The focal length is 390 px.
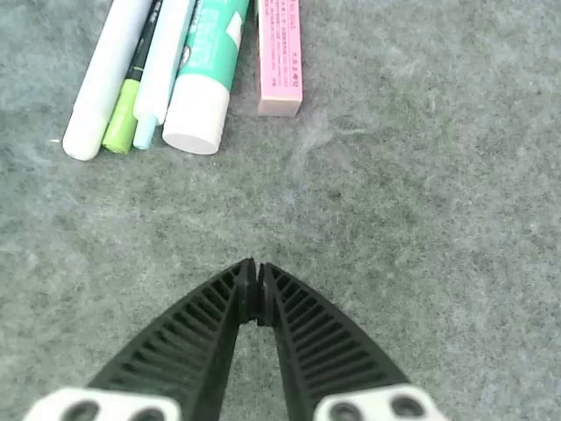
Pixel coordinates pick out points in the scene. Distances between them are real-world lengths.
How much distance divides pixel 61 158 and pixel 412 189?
132 millimetres

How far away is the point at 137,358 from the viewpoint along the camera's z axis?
8.8 cm

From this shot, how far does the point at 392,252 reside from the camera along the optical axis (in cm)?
15.5

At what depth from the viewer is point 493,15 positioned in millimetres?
185

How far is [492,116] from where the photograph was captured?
0.175 meters

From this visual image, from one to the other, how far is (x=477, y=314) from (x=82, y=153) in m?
0.158

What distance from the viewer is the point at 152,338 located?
93mm

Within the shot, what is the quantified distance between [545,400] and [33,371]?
18.7cm

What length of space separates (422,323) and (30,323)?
13.8 cm

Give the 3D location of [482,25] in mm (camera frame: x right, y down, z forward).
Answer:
(89, -85, 183)

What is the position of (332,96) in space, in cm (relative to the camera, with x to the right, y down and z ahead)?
(1.8, -4.7, 16.3)

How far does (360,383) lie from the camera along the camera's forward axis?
0.081 m

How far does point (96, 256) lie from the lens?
0.136 meters

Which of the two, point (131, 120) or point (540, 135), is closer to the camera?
point (131, 120)

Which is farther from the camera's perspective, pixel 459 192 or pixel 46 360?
pixel 459 192

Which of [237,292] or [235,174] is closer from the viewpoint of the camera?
[237,292]

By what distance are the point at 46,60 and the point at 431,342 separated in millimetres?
178

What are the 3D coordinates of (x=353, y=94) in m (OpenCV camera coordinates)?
(0.027, -0.049, 0.165)

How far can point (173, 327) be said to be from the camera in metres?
0.099

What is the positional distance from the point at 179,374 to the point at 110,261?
68 mm

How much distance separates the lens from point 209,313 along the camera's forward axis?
4.30 inches
